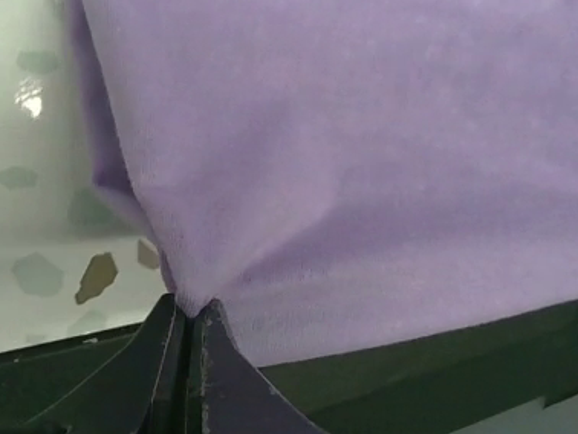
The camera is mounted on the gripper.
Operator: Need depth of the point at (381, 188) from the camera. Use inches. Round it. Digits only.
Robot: 9
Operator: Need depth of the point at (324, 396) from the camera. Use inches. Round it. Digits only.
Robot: 11
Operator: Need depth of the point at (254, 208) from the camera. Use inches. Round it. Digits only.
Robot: 8
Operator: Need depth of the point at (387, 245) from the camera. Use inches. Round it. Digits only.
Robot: 9
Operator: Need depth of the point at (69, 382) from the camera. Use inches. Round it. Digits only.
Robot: 8
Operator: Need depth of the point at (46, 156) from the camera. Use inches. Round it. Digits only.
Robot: 7
